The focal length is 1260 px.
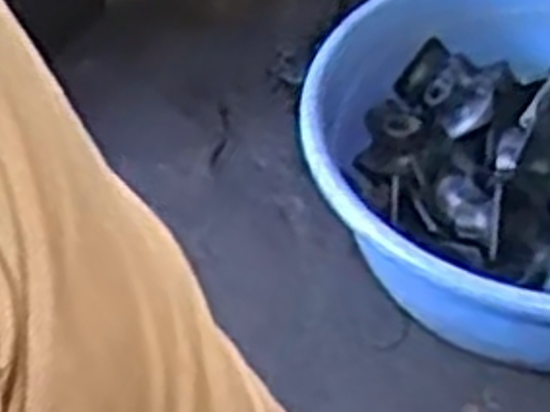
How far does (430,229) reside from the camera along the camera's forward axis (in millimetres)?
1445

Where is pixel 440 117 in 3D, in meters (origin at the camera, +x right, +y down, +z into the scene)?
(0.216, -0.117, 1.639)

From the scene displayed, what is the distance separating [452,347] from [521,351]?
11.7 centimetres

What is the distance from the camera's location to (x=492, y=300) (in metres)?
1.32

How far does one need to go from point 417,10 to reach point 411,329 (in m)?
0.54

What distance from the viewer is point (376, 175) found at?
1.55m

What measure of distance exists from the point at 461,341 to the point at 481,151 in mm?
250

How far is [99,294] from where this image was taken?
23.1 centimetres

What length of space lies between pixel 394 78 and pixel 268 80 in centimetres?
26.0

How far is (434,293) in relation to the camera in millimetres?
1385

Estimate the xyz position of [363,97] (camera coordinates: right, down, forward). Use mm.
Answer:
(130, -159, 1864)

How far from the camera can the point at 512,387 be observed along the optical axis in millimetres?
1477

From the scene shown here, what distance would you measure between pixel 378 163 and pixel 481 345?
0.27 m

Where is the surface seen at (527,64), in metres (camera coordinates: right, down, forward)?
(0.354, -0.200, 1.750)

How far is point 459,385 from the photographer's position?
149.9cm

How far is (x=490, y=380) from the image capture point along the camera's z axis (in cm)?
148.9

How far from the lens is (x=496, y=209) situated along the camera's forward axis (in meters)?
1.47
